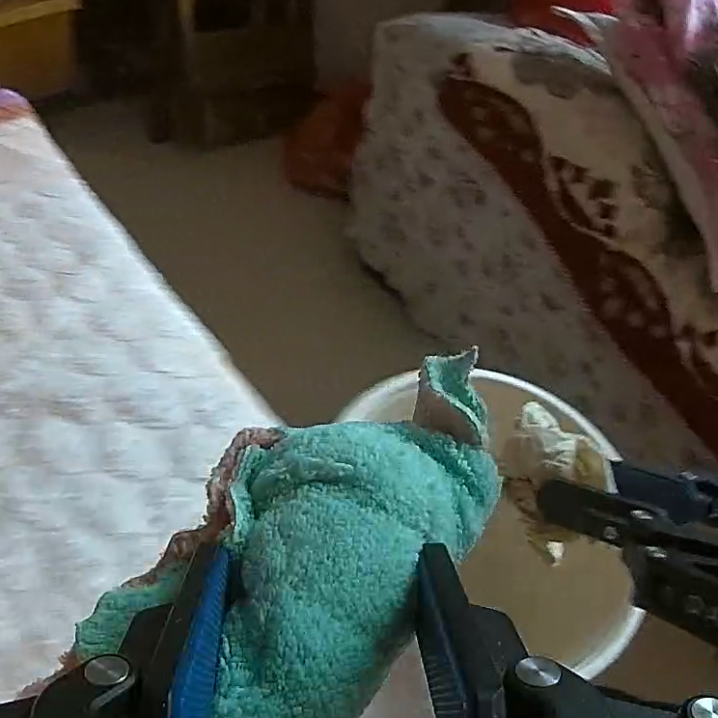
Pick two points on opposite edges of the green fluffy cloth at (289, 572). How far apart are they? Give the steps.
True size ≈ 4.2 cm
Edge pixels: (225, 529), (402, 647)
Size in the image = √((402 - 225)² + (647 - 529)²) = 213 px
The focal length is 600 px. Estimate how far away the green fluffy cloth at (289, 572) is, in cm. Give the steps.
Depth = focal length × true size / size in the image = 600 × 4.2 / 213 = 11.8 cm
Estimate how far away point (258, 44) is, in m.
1.20
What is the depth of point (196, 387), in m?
0.33
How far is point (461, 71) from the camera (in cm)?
64.5
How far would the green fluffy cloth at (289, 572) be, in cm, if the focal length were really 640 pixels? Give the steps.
Depth = focal length × true size / size in the image = 640 × 4.2 / 213 = 12.6 cm
